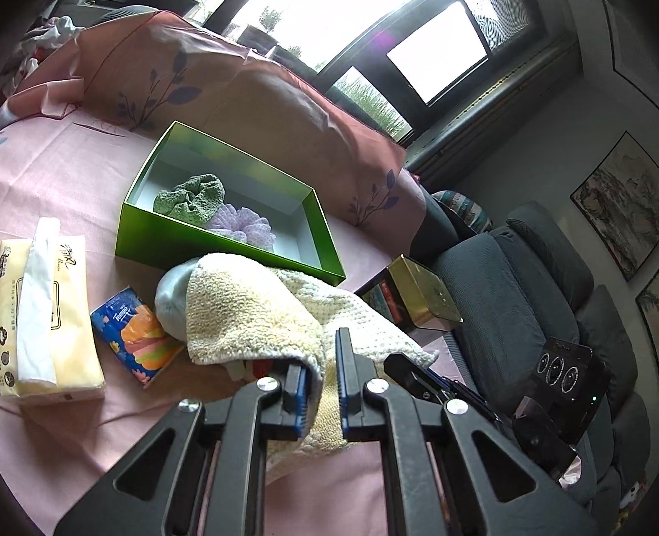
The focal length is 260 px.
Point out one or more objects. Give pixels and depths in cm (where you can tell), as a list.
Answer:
- pink cloth (76, 437)
- green box (168, 241): 20.4 cm
- green cloth (193, 197): 28.0 cm
- yellow towel (252, 315)

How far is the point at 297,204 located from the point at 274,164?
133mm

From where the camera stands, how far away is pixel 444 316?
0.293 meters

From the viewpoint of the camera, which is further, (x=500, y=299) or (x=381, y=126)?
(x=381, y=126)

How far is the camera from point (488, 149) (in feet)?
3.970

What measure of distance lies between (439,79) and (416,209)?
1003mm

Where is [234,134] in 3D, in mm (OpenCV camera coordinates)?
(-188, -264, 436)

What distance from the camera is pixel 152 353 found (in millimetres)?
155

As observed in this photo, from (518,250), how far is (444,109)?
937 mm

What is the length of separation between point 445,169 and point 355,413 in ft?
4.883

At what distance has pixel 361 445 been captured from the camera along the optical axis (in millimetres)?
254

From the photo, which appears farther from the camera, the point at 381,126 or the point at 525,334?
the point at 381,126

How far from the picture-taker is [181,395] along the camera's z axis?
0.557ft

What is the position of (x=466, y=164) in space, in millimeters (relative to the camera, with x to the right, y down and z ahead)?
(808, -613, 1276)

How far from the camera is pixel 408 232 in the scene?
82.1cm

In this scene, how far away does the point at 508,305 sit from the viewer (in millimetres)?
779

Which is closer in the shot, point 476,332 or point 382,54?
point 476,332

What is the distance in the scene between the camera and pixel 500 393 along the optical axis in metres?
0.644
